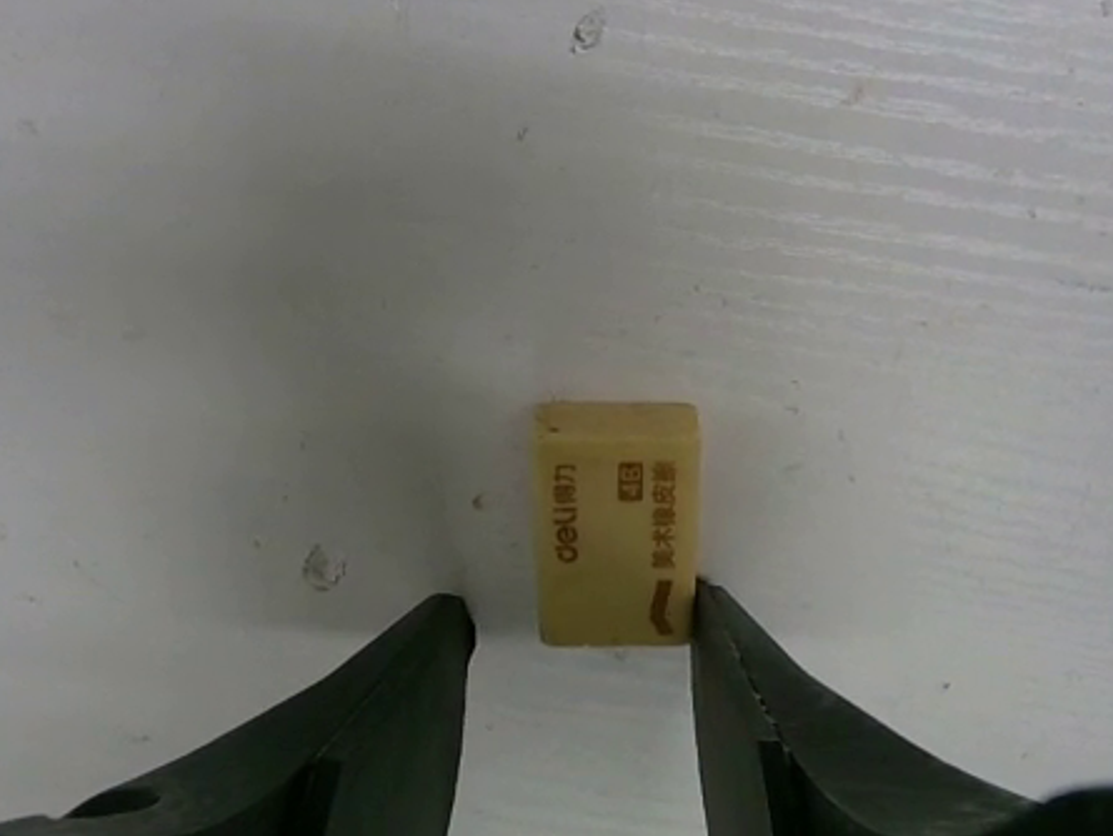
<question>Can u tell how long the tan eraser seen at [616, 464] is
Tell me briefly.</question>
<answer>Lengthwise, the tan eraser seen at [616, 464] comes in at around 0.036 m.</answer>
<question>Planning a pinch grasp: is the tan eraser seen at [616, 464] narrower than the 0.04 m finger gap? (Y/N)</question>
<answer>Y</answer>
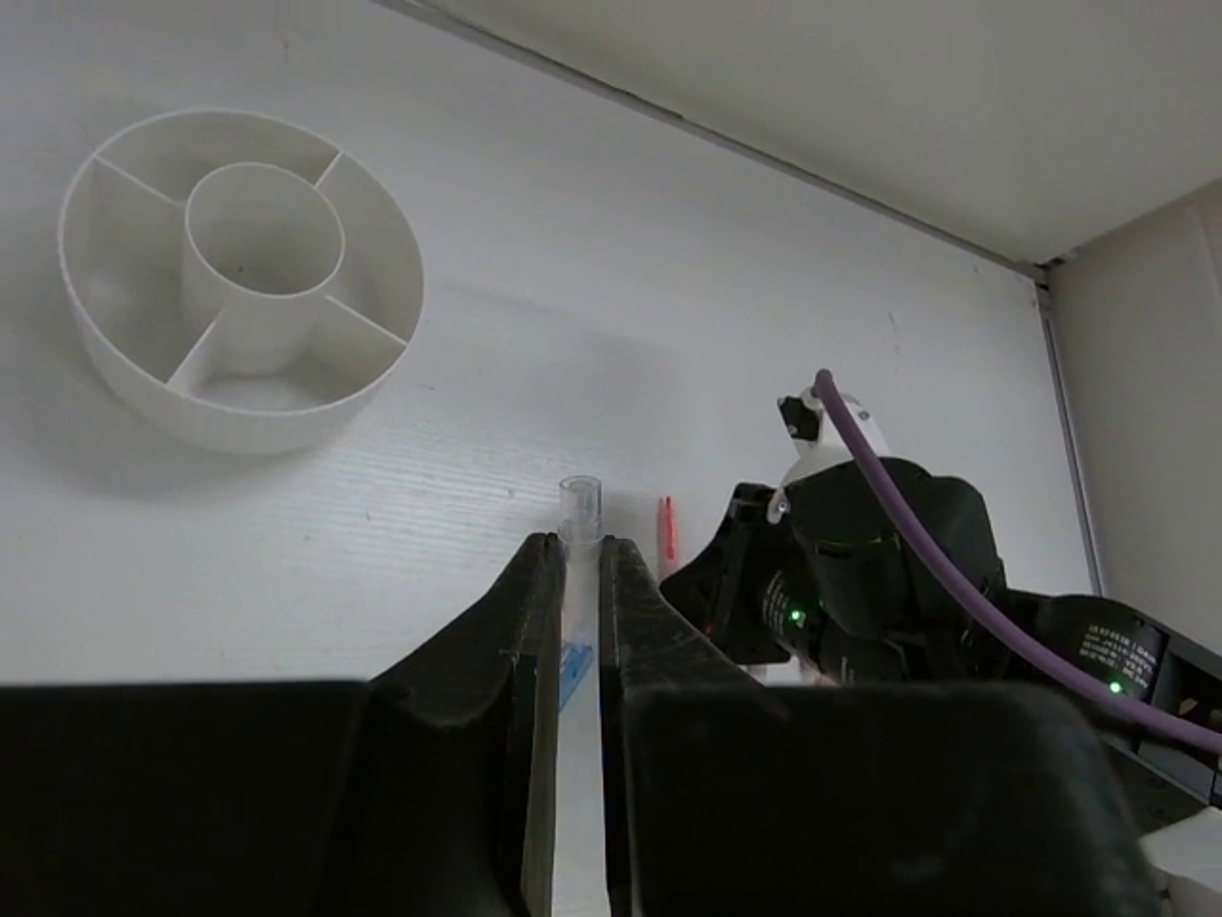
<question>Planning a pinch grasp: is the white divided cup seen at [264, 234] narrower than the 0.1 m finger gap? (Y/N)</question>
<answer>Y</answer>
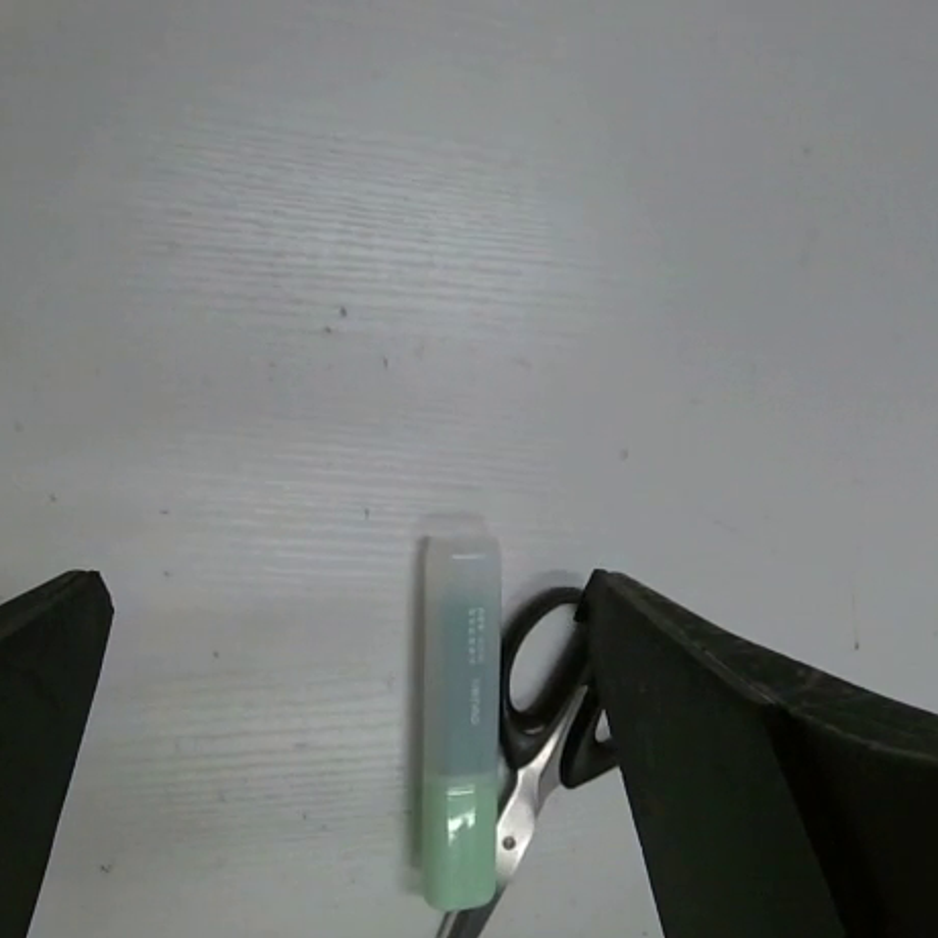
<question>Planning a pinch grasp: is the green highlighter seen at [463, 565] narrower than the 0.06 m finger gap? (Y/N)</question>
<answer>Y</answer>
